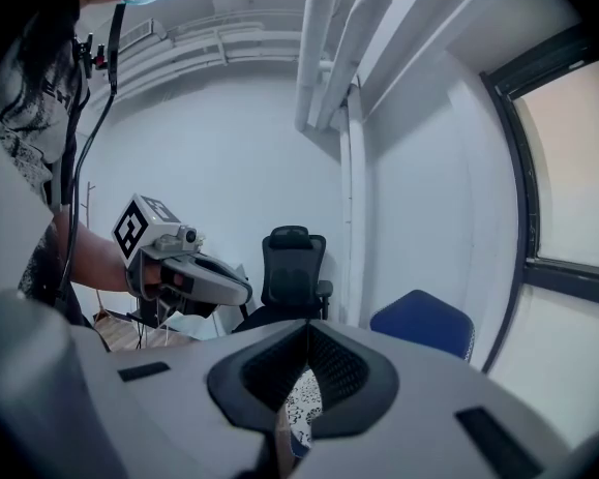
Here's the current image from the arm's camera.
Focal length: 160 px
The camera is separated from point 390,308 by 53.9 cm.
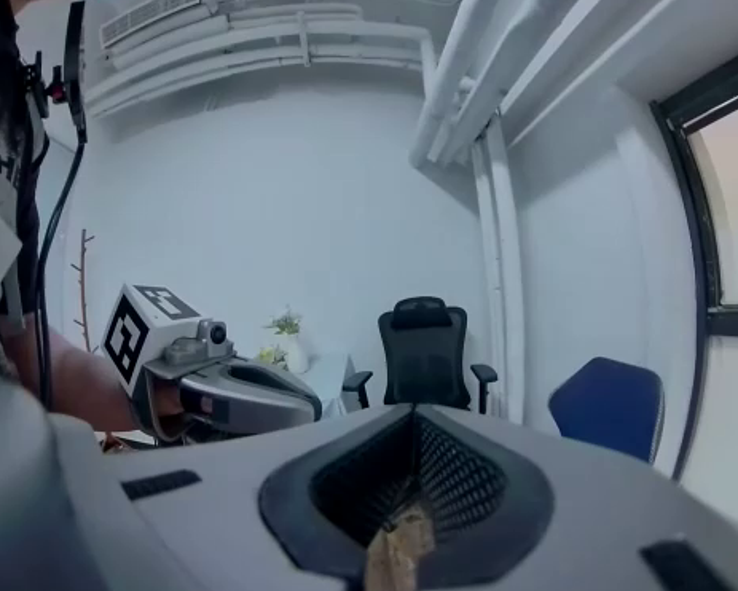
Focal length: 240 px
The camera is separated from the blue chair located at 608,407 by 46.6 cm.
